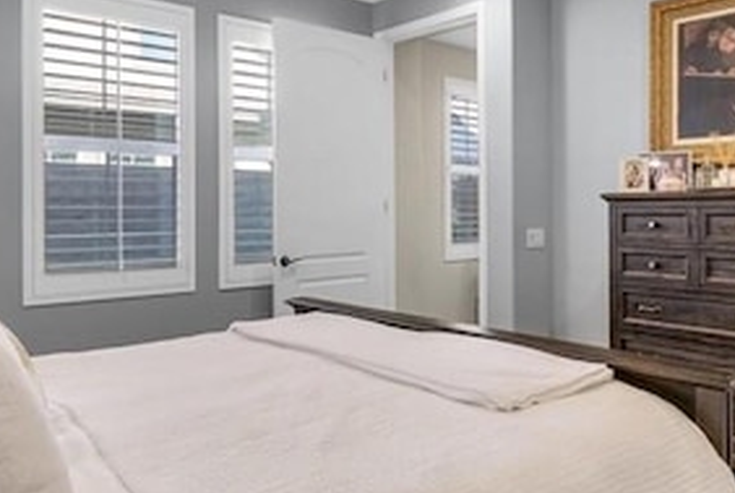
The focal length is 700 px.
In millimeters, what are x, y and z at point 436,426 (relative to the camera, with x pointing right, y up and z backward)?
(158, -394, -1585)

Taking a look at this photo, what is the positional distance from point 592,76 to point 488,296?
143 centimetres

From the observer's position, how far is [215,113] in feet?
13.7

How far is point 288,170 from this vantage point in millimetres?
4250

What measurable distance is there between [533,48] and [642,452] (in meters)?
3.08

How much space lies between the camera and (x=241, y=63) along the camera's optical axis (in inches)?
168

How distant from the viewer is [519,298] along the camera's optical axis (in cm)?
413

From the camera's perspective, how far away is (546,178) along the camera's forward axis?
425cm

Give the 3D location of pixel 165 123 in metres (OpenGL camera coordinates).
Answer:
(-1.14, 0.71, -4.01)

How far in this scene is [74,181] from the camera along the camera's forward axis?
3.74 m

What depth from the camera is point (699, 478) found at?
163 centimetres

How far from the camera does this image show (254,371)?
2.12m

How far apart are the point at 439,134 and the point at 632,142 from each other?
2.18 metres

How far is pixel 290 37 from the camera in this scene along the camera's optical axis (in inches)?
166

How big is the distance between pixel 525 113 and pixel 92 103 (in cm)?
243

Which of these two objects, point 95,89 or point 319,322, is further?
point 95,89

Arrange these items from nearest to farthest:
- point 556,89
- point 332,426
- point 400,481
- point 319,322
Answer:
point 400,481
point 332,426
point 319,322
point 556,89

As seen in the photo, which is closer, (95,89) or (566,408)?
(566,408)

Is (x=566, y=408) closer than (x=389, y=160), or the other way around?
(x=566, y=408)

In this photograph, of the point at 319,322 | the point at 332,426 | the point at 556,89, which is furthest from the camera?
the point at 556,89

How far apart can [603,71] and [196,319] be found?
9.07 ft

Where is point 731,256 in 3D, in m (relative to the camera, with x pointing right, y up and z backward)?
(1.61, -0.04, -3.05)

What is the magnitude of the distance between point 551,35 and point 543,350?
2708 mm
